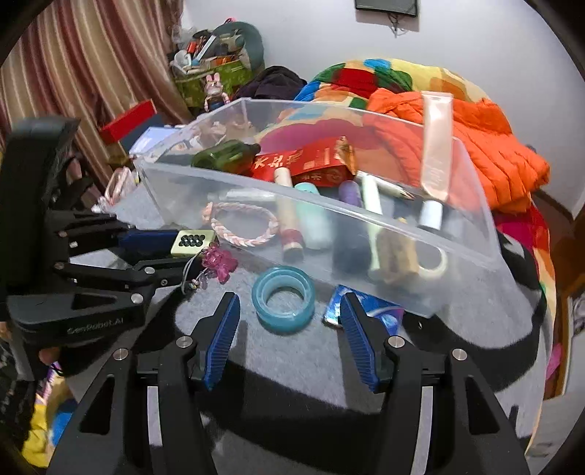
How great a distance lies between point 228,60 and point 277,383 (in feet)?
6.172

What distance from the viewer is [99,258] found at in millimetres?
181

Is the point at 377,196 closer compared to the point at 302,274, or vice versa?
the point at 302,274

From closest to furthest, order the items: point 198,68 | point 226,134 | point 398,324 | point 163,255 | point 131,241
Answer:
point 398,324 → point 131,241 → point 163,255 → point 226,134 → point 198,68

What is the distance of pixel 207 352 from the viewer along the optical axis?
0.073 meters

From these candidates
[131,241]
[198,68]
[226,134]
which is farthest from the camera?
[198,68]

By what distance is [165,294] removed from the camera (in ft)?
0.508

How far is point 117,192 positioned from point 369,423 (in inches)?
30.16

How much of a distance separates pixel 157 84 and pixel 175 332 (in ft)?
6.295

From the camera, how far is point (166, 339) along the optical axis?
131mm

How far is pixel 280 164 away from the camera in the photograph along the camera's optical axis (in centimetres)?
23.0

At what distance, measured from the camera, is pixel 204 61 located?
1.185 metres

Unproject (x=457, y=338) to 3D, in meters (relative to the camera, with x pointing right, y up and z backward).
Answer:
(0.120, -0.068, -0.115)

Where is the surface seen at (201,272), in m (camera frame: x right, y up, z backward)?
(-0.065, -0.022, -0.163)

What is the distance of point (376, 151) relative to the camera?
0.210 metres

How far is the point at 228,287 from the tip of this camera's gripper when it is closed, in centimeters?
5.2

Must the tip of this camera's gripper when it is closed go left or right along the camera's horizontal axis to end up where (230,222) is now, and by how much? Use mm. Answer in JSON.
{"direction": "left", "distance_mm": 40}

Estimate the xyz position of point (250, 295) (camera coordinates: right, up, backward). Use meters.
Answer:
(-0.026, -0.036, -0.152)

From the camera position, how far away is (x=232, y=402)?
104mm

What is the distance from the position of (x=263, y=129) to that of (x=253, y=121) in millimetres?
18

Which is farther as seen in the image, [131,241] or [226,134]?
[226,134]

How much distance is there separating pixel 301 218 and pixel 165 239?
0.400 feet

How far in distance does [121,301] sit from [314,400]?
0.379 feet

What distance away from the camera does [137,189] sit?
0.839 ft

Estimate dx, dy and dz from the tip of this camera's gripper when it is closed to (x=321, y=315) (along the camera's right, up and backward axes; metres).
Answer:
(0.021, -0.010, -0.010)

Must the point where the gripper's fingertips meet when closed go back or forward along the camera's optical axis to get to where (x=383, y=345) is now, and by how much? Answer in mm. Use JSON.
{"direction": "back", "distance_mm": 55}

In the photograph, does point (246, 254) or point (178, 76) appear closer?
point (246, 254)
